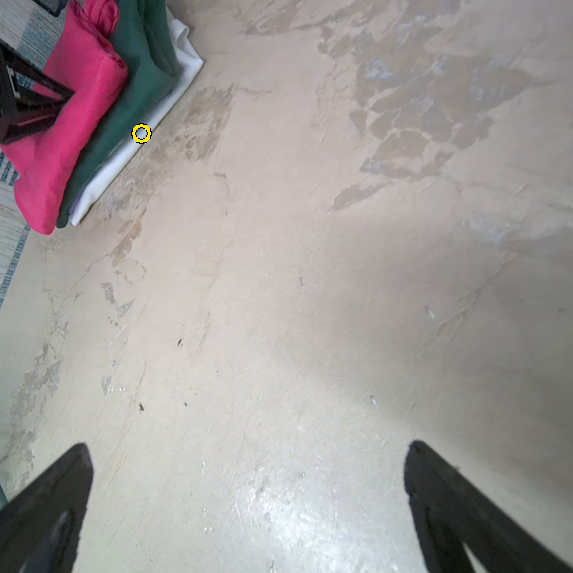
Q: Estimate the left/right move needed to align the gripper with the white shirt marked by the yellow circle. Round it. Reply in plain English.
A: With respect to the gripper tips, the lateral displacement of the white shirt marked by the yellow circle is 12 cm left.
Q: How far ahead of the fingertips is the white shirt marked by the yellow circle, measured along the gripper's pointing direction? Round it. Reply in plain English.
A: Only counting the approach direction, the white shirt marked by the yellow circle is forward of the fingertip plane by 36 cm.
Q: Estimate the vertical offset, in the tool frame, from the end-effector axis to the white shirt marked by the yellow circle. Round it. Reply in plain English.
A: In the tool frame, the up-or-down offset from the tool line to the white shirt marked by the yellow circle is 6 cm up.
